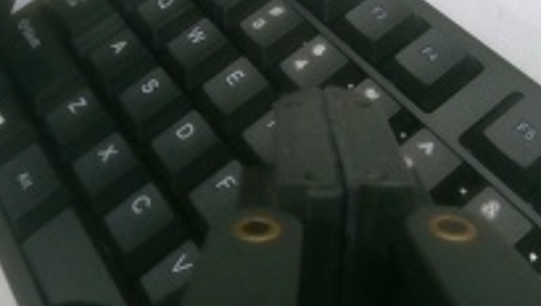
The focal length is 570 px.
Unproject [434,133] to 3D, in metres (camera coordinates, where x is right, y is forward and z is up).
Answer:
(0.037, 0.131, 0.005)

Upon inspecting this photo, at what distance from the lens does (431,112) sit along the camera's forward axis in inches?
5.38

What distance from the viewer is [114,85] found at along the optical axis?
6.18 inches

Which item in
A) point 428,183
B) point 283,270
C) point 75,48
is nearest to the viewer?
point 283,270

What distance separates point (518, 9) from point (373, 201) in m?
0.121

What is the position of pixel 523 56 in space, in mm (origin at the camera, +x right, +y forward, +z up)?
(72, 160, 27)

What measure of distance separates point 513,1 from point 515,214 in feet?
0.265

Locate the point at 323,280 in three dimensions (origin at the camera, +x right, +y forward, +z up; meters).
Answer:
(0.007, 0.079, -0.017)

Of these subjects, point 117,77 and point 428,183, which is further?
point 117,77

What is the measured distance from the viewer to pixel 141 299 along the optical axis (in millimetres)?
130

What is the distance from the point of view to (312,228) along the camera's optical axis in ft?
0.251

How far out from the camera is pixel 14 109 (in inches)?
6.32

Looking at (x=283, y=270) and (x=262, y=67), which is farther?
(x=262, y=67)

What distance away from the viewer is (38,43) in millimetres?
170

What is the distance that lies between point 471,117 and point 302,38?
1.87 inches

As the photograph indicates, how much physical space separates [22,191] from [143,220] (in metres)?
0.036

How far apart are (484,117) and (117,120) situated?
0.307 ft

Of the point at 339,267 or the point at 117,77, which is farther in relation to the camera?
the point at 117,77

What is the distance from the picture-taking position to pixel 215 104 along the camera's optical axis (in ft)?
0.480

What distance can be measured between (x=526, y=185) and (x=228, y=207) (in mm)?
65

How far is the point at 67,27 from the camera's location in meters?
0.171

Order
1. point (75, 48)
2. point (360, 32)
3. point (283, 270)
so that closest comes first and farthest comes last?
point (283, 270) < point (360, 32) < point (75, 48)

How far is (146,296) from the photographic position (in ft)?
0.415
